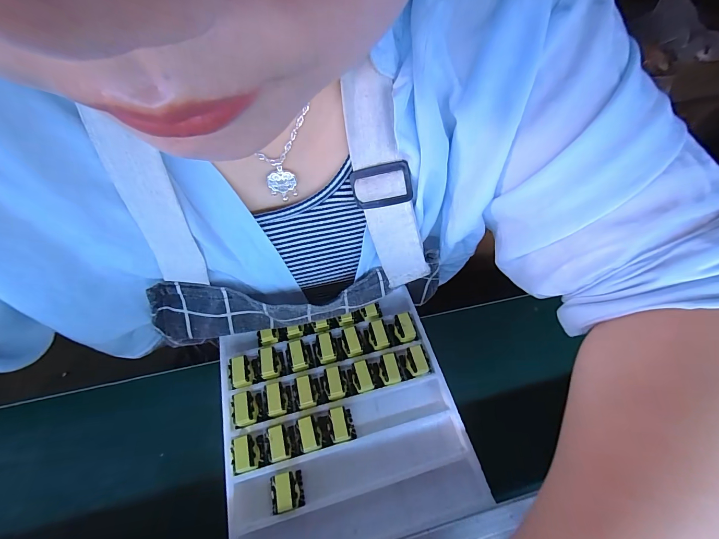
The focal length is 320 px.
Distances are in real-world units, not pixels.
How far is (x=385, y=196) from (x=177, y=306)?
174 millimetres

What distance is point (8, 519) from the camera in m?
0.232

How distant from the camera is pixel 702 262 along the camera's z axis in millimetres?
147

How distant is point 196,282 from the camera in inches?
8.88

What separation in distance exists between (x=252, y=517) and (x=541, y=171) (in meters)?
0.290

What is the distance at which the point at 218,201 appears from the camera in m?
0.201

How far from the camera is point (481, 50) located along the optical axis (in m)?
0.154

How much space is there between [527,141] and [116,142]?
0.208 metres

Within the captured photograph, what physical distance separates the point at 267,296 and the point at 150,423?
0.149m

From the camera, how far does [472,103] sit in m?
0.166

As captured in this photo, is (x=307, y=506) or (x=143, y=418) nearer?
(x=307, y=506)

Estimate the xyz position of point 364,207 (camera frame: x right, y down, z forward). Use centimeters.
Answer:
(0.3, -4.1, 21.3)

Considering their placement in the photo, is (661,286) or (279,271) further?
(279,271)

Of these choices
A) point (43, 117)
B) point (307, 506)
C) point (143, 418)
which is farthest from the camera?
point (143, 418)

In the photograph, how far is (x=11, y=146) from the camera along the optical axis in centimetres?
14.6

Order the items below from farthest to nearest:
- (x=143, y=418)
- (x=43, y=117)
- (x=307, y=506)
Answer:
(x=143, y=418), (x=307, y=506), (x=43, y=117)

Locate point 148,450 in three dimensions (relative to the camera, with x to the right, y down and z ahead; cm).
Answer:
(-16.9, 14.5, 25.7)

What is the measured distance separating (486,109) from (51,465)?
394 millimetres

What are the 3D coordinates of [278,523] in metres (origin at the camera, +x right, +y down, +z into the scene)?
(-0.057, 0.178, 0.226)

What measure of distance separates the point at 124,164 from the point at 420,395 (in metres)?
0.267

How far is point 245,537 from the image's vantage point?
22.1 cm

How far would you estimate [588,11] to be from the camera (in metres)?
0.148

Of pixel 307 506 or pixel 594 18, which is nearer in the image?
pixel 594 18
